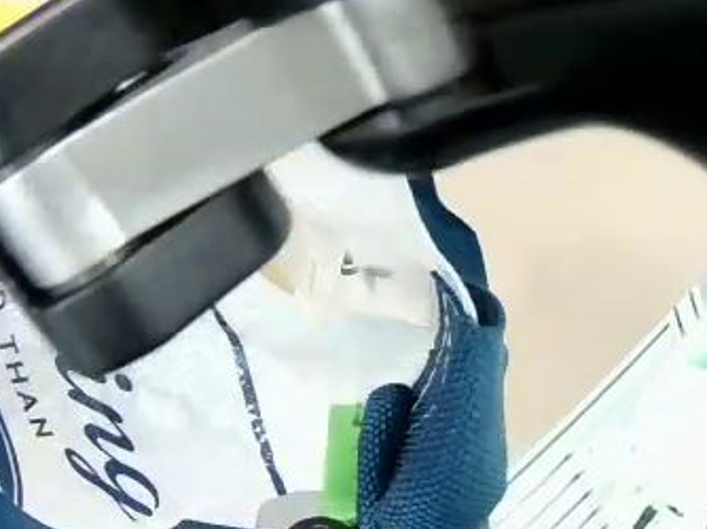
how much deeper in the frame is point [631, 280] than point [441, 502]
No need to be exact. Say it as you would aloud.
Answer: Thirty-nine centimetres
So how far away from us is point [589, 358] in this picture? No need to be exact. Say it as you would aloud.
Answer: Forty-nine centimetres
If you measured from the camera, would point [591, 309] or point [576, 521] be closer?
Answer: Point [591, 309]
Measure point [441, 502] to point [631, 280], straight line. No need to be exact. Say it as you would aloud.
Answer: Forty-three centimetres
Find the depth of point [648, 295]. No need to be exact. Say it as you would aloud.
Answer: Fifty-one centimetres
